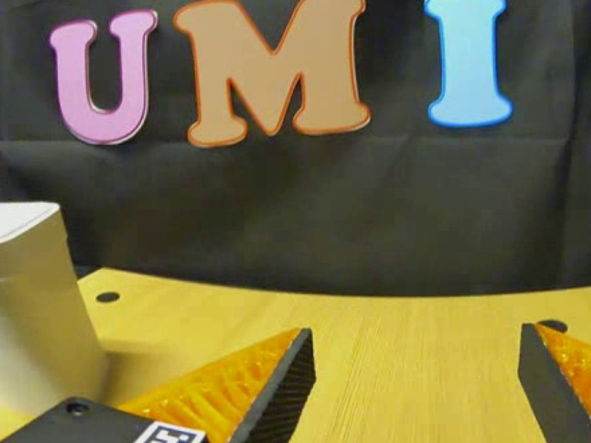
Input: What's the range from the camera to the yellow wooden table at (x=403, y=402) in cm?
Output: Around 50.3cm
Input: I need to know if the point at (x=309, y=3) is closer than 100cm to the camera.
Output: Yes
Input: Along the viewing direction, how far away is the point at (x=484, y=8) in cm?
Output: Around 68.8cm
Input: Tell me how far into the scene the point at (x=301, y=101) sits, measured from the camera. Report lengths in cm.
Output: Around 81.4cm
Input: Kindly provide the distance between the yellow wooden table at (x=403, y=402) and the point at (x=301, y=101). Report lengths in cm.
Output: Around 61.5cm
